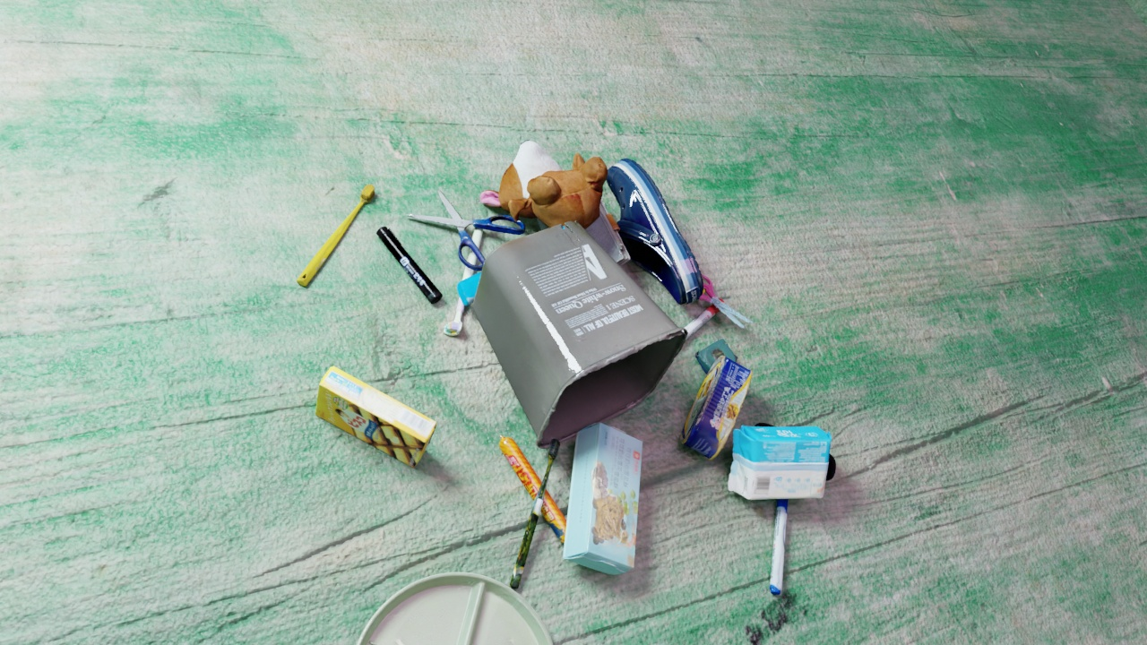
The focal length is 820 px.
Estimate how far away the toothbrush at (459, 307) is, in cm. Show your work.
Edges: (482, 231), (450, 336)
Actual size across the view ≈ 15.3 cm
Size in the image = √((482 - 450)² + (336 - 231)²) = 110 px
Distance = focal length × actual size / size in the image = 820 × 15.3 / 110 = 114.1 cm
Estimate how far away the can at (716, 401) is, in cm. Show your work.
Edges: (737, 362), (697, 452)
Actual size across the view ≈ 13.7 cm
Size in the image = √((737 - 697)² + (452 - 362)²) = 98 px
Distance = focal length × actual size / size in the image = 820 × 13.7 / 98 = 114.6 cm
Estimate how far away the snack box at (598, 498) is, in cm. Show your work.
Edges: (610, 426), (597, 571)
Actual size across the view ≈ 18.1 cm
Size in the image = √((610 - 597)² + (571 - 426)²) = 146 px
Distance = focal length × actual size / size in the image = 820 × 18.1 / 146 = 101.7 cm
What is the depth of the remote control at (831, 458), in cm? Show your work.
Edges: (761, 422), (833, 478)
Actual size across the view ≈ 13.0 cm
Size in the image = √((833 - 761)² + (478 - 422)²) = 91 px
Distance = focal length × actual size / size in the image = 820 × 13.0 / 91 = 117.1 cm
